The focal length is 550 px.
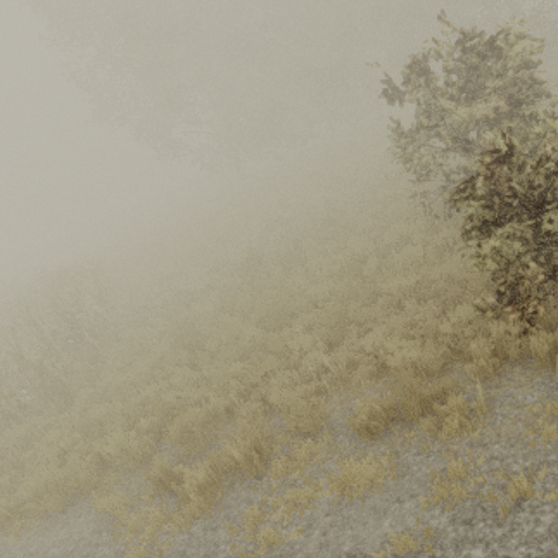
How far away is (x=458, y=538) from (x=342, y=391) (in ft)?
11.8

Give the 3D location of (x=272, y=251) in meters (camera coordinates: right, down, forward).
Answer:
(-0.09, -0.71, 16.89)

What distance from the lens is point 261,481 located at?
6.53 m

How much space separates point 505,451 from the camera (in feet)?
16.2

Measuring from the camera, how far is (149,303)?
1797 centimetres

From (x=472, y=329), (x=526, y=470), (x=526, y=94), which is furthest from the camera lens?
(x=526, y=94)

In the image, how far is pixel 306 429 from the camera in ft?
22.7

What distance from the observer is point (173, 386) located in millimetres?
10653

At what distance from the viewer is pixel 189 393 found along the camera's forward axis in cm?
989

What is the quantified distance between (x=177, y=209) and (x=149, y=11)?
39.3 feet

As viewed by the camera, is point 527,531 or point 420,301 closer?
point 527,531

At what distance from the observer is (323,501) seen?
561 cm

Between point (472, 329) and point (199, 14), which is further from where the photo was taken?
point (199, 14)

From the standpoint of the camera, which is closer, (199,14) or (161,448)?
(161,448)

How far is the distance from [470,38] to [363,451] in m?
7.01

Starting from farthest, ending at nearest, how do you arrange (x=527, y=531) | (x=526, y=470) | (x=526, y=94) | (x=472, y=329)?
(x=526, y=94) → (x=472, y=329) → (x=526, y=470) → (x=527, y=531)

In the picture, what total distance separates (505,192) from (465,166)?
349cm

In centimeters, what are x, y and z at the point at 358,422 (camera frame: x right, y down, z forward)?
(93, 168, 619)

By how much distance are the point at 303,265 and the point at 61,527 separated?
322 inches

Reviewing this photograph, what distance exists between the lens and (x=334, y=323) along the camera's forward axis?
9393 millimetres

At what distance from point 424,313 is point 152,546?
502 cm
